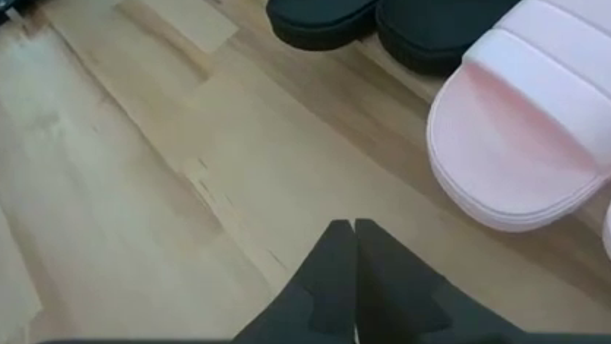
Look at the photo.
the pink slides seen at 578,78 depth (from camera) = 0.218 m
point 155,308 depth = 0.334 m
depth order point 136,40 vs point 562,92 - farther = point 136,40
point 233,331 distance from lens = 0.309 m
point 205,189 depth value = 0.373 m
lens-to-point 434,3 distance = 0.300 m
point 572,166 camera range = 0.222 m
